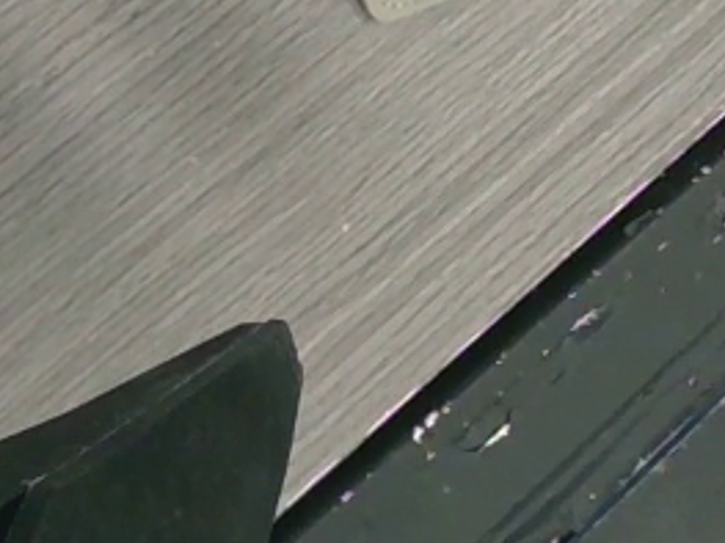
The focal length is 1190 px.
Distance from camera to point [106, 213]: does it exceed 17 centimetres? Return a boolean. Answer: true
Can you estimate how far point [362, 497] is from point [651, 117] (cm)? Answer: About 12.5 centimetres apart.
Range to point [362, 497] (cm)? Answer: Close to 31.8 centimetres.
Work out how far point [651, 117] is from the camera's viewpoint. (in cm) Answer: I'd estimate 31.4 centimetres.
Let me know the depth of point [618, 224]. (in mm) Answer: Close to 324 millimetres.
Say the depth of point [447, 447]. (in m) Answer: 0.322 metres, roughly.
